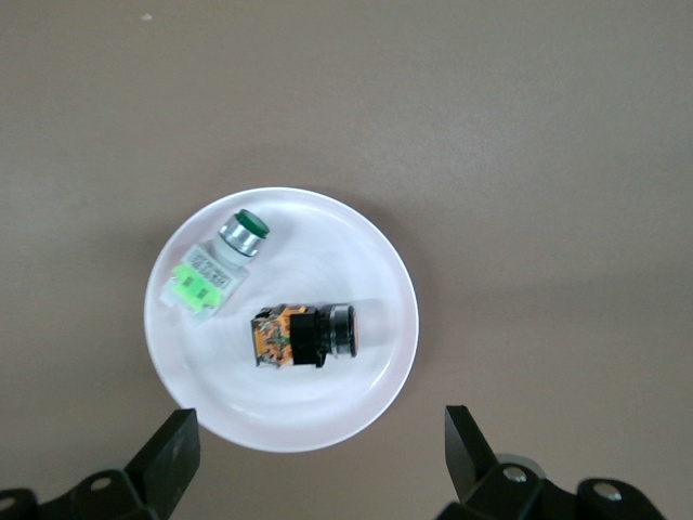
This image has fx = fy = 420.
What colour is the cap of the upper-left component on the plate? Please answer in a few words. Dark green
Where along the depth axis is the plate @ column 324, row 424, counting from the camera (centimetres)? 30.4 cm
From the camera, how far is the spot at column 240, row 186 (centimetres)? 28.6 cm
What's the z-distance of the switch @ column 211, row 271 from the camera (centimetres)? 26.5 cm
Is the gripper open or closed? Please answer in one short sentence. The gripper is open.
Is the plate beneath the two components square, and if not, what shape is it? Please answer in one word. Round
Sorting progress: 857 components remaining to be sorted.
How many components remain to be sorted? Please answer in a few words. 857 components
